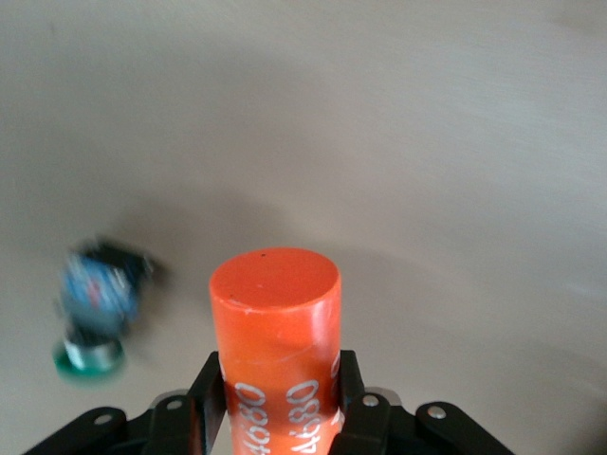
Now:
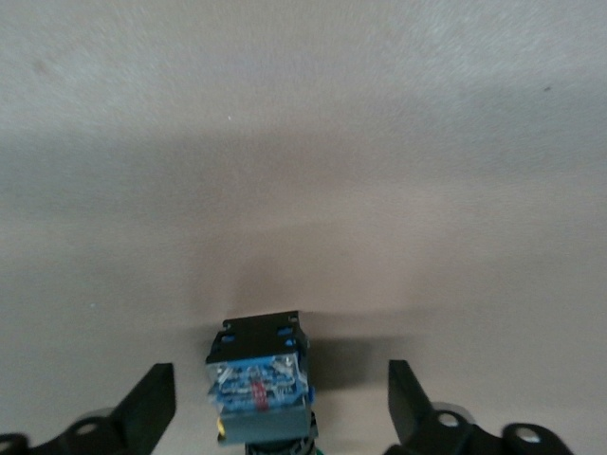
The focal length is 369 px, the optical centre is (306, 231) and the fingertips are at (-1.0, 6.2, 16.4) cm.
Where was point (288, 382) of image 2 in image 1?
[112, 290]
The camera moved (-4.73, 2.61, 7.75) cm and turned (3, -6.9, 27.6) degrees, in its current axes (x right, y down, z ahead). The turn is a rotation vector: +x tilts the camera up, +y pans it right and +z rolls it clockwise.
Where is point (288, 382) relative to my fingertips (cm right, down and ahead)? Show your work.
Match in image 1: (112, 290)
Lens distortion: small
With the camera's turn undone = (112, 290) rotated by (-3, 6.9, -27.6) degrees = (213, 377)
Parallax in x = 213 - 288 = -75 px
Pixels from centre = 213 - 306 = -93 px
Depth = (focal length * move right - pixels from centre * move ahead) / parallax = (369 * (-4.73) - (-93) * 7.75) / (-75) = (-1745.37 - (-720.75)) / (-75) = -1024.62 / (-75) = 13.7 cm
Right of the camera = (x - centre x) * depth / focal length = (288 - 306) * 13.7 / 369 = -0.7 cm
Down from the camera = (y - centre y) * depth / focal length = (382 - 231) * 13.7 / 369 = 5.6 cm
Offset = (right, down, depth) - fingertips = (-0.7, 5.6, 13.7) - (-1.0, 6.2, 16.4) = (0.3, -0.6, -2.7) cm
Between the fingers? maybe
